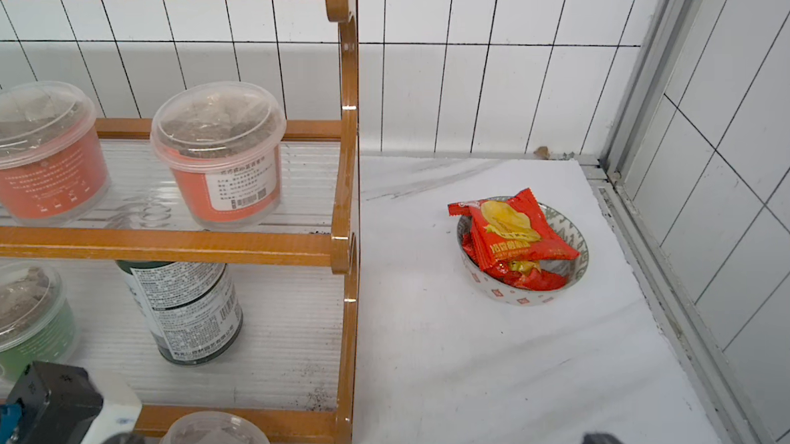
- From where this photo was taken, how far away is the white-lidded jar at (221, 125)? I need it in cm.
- Its depth is about 26.5 cm.
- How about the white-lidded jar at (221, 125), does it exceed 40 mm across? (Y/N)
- Y
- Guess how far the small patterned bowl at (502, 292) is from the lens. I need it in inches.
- Roughly 15.5 in.
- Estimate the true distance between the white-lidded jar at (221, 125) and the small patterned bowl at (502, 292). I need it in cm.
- About 26.9 cm.
